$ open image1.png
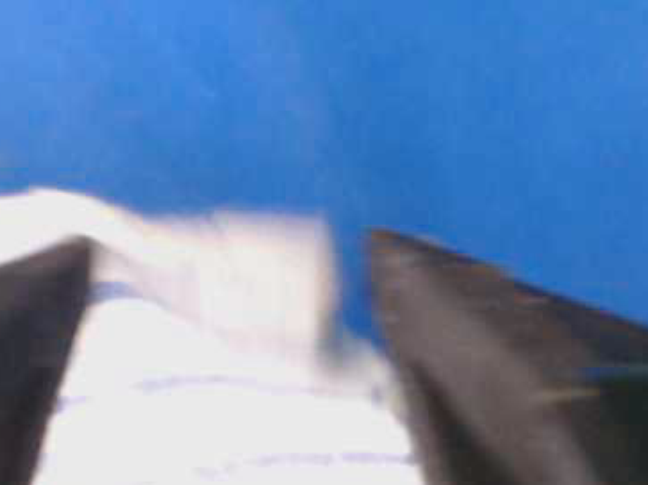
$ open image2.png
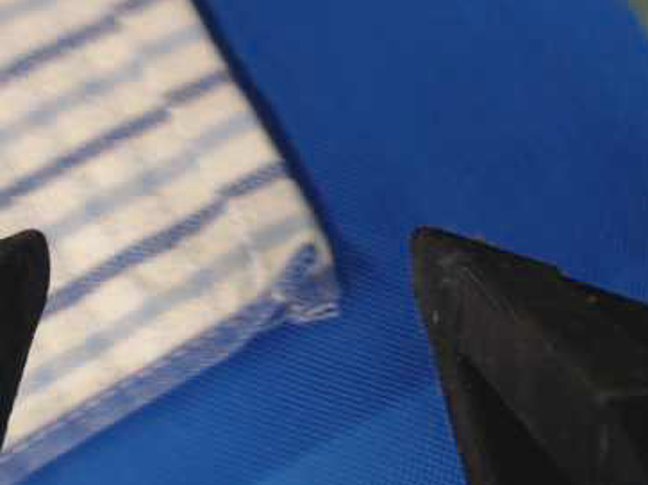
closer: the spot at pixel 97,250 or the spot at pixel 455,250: the spot at pixel 455,250
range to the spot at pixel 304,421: 24.9 cm
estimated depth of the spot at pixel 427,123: 27.4 cm
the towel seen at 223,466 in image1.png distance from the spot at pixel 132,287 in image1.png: 4.2 cm
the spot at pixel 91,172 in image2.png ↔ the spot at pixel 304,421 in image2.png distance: 7.3 cm
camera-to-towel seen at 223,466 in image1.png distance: 23.7 cm
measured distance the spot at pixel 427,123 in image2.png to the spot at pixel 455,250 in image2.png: 13.5 cm
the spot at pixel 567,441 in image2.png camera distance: 10.0 cm
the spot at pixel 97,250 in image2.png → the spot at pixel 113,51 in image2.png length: 5.0 cm
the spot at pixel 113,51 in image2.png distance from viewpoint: 27.0 cm
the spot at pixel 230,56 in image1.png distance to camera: 26.4 cm
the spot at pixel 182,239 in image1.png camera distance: 25.1 cm
